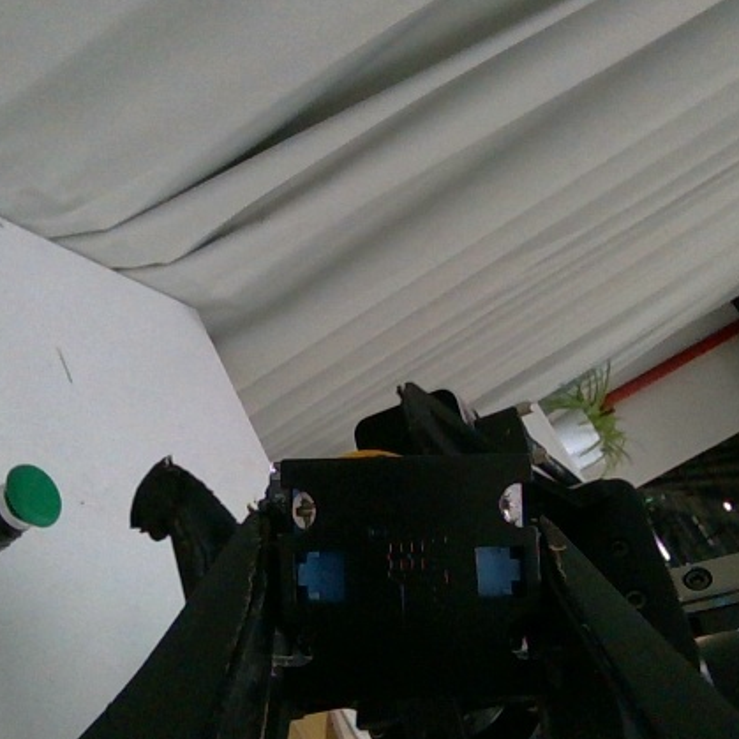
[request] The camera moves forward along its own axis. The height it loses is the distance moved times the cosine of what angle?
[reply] Around 81 degrees.
